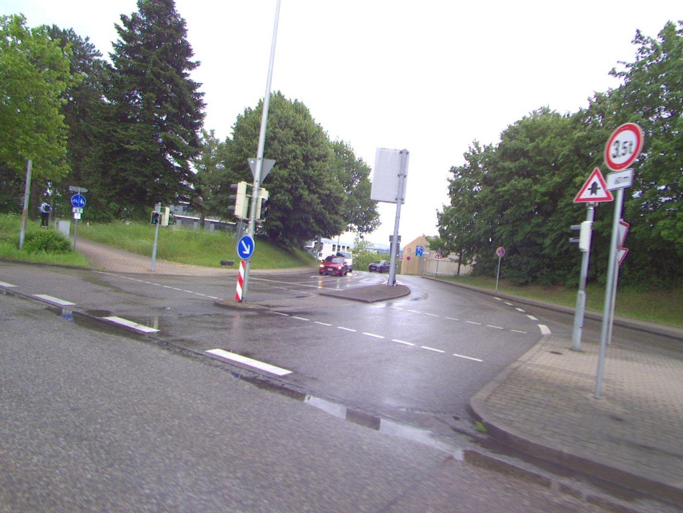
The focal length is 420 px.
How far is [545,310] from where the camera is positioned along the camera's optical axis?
64.7 ft

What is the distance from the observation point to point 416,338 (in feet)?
29.5

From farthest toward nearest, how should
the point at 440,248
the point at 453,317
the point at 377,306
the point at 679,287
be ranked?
1. the point at 440,248
2. the point at 679,287
3. the point at 377,306
4. the point at 453,317

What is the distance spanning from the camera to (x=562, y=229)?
26452 millimetres

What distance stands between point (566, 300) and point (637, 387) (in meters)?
23.0

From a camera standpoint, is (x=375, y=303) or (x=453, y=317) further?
(x=375, y=303)

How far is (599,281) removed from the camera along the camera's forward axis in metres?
26.9

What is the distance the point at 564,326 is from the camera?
1392cm

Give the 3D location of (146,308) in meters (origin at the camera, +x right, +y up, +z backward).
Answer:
(-4.31, -1.11, -9.57)

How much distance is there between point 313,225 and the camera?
3854 cm

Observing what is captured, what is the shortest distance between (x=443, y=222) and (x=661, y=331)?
96.3ft

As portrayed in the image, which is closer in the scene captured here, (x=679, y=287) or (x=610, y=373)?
(x=610, y=373)

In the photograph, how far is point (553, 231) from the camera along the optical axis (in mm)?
27262

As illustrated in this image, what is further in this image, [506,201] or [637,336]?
[506,201]

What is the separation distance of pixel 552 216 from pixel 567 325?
64.1ft

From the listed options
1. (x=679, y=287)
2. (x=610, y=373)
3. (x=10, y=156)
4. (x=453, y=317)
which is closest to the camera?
(x=610, y=373)

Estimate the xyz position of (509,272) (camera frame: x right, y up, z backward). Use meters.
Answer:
(13.34, -1.22, -32.76)

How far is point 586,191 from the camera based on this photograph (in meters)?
9.18

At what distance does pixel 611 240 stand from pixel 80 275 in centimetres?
2824

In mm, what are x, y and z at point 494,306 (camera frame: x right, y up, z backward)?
(7032, -2203, -18867)

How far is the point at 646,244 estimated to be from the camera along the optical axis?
23367 mm

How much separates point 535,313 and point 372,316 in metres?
10.0

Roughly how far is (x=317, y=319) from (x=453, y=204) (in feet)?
119
